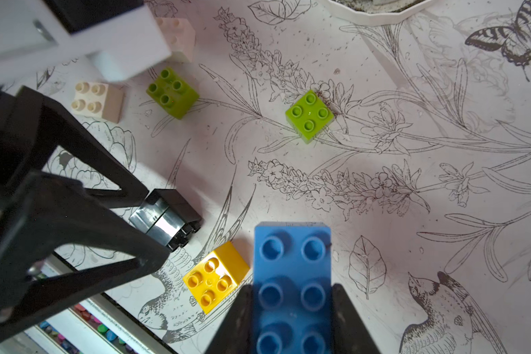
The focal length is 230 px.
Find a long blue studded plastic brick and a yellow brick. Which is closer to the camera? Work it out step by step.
Long blue studded plastic brick: pixel (291, 335), depth ≈ 8.3 cm
Yellow brick: pixel (216, 276), depth ≈ 17.6 cm
Depths: 8.3 < 17.6
Answer: long blue studded plastic brick
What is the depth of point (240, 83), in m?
0.229
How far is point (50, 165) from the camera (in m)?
0.231
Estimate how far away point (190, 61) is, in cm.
23.3
